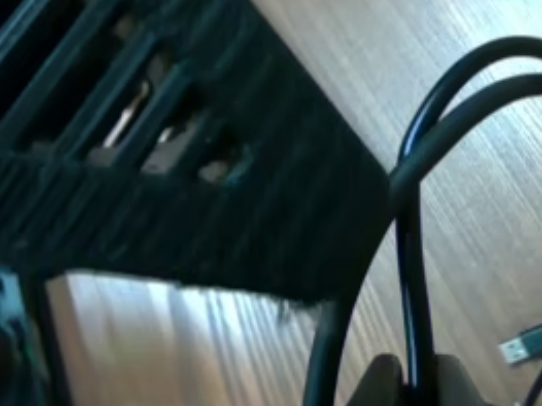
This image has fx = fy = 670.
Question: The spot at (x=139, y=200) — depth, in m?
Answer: 0.067

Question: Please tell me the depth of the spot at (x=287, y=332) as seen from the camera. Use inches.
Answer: 16.8

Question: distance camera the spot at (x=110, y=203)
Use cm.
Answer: 6.7

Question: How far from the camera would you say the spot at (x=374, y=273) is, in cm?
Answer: 40.2

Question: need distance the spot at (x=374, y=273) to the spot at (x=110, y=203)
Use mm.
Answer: 346

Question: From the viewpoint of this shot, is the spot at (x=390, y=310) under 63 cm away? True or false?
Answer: true

